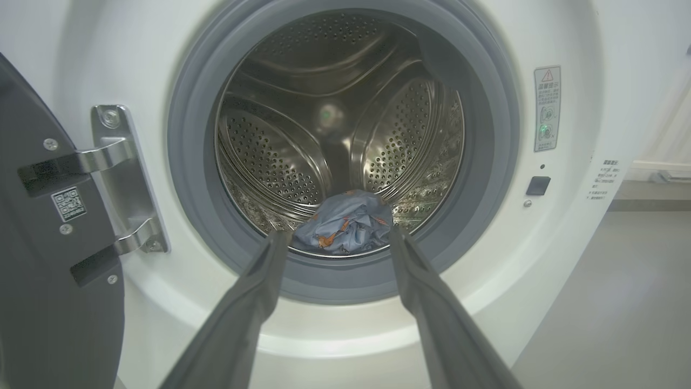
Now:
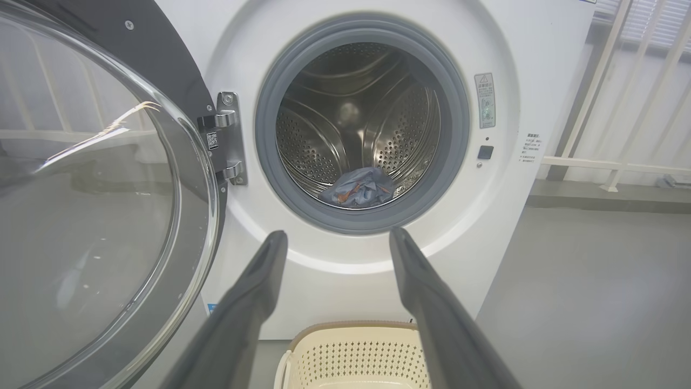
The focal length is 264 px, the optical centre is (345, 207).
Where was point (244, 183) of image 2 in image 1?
[163, 249]
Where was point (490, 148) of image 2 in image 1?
[545, 180]
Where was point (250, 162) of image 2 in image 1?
[167, 215]
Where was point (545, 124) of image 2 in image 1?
[630, 147]
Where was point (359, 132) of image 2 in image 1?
[345, 141]
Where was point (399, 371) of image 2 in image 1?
out of view
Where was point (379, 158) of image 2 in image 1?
[370, 171]
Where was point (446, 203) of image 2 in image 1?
[475, 256]
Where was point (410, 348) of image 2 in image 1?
out of view
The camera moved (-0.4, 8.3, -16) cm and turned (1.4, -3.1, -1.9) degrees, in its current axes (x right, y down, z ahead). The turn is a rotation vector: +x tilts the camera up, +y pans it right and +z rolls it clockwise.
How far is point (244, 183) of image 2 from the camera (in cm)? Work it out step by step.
Match in image 1: (163, 249)
Lens distortion: small
Corrected for the turn = (163, 249) rotated by (-1.4, 3.1, 1.9) degrees = (181, 248)
Shift in y = 248 - 183 = 65 px
Pixels from centre = 248 - 207 = 41 px
Depth = (focal length * move down - pixels from centre * move ahead) / shift = (264 * 8.3 - 41 * (-16)) / 65 = (2191.2 - (-656)) / 65 = 2847.2 / 65 = 43.8 cm
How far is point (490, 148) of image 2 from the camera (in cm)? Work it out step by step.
Match in image 1: (545, 180)
Lens distortion: small
Corrected for the turn = (545, 180) rotated by (-1.4, 3.1, 1.9) degrees = (569, 193)
Shift in x = 569 - 490 = 79 px
Pixels from centre = 569 - 345 = 224 px
Depth = (focal length * move right - pixels from centre * move ahead) / shift = (264 * (-0.4) - 224 * (-16)) / 79 = (-105.6 - (-3584)) / 79 = 3478.4 / 79 = 44.0 cm
